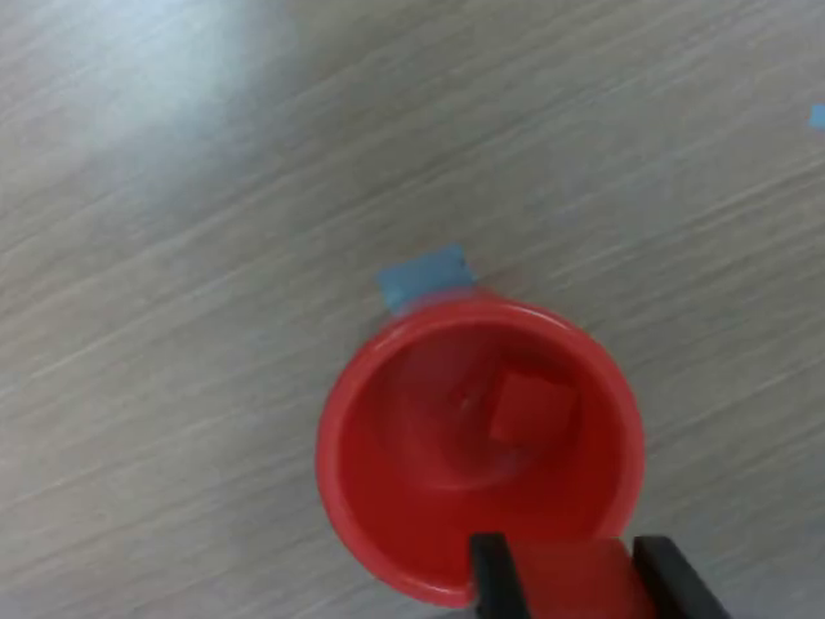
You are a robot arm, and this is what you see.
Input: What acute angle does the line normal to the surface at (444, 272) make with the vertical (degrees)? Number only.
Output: 2
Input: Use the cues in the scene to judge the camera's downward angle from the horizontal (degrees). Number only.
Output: 78
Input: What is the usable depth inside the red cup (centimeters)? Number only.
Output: 6.8
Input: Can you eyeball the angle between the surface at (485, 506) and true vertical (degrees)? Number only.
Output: 4
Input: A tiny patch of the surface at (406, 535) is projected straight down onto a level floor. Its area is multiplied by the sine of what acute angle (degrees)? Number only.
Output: 2
